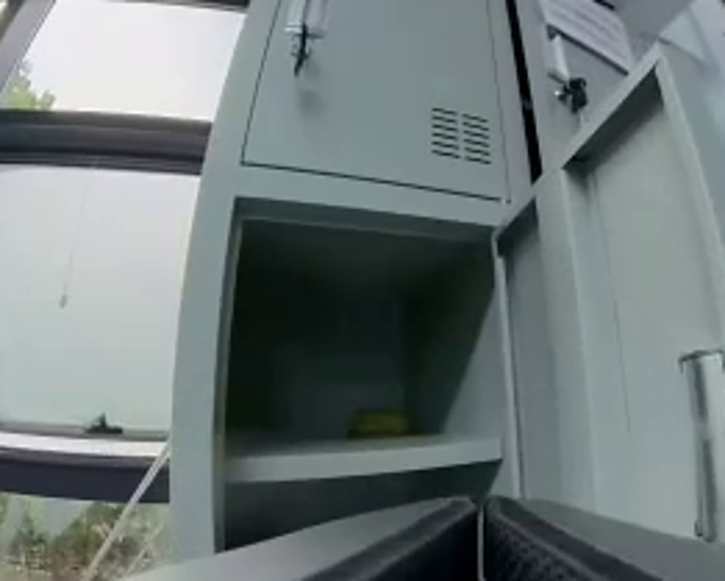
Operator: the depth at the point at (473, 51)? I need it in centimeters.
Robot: 47.0 centimetres
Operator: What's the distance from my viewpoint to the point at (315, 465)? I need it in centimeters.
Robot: 35.8 centimetres
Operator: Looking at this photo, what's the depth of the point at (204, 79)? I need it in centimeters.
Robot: 132.5 centimetres
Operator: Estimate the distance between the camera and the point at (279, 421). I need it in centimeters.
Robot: 67.4 centimetres
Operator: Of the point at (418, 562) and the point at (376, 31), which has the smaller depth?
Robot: The point at (418, 562)
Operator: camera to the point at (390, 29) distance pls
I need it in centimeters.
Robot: 45.4 centimetres
